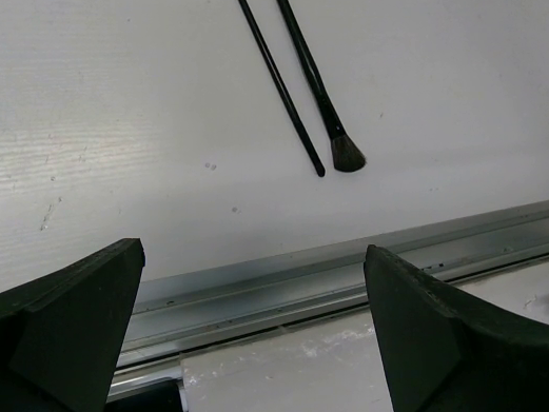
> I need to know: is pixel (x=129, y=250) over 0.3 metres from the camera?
no
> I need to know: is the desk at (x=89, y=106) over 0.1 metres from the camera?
yes
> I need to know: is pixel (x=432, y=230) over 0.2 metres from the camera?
yes
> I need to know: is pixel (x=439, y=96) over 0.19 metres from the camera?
yes
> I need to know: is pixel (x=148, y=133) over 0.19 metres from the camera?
yes
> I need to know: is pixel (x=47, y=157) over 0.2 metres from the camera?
yes
